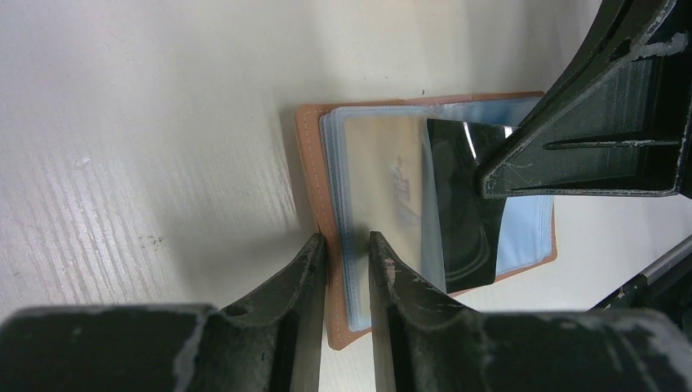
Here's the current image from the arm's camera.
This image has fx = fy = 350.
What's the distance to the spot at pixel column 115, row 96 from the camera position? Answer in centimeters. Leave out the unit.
11.9
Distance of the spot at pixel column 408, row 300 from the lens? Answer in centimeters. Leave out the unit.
7.9
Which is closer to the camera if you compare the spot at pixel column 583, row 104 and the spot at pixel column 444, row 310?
spot at pixel column 444, row 310
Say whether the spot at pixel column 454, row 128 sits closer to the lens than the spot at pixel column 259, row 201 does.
No.
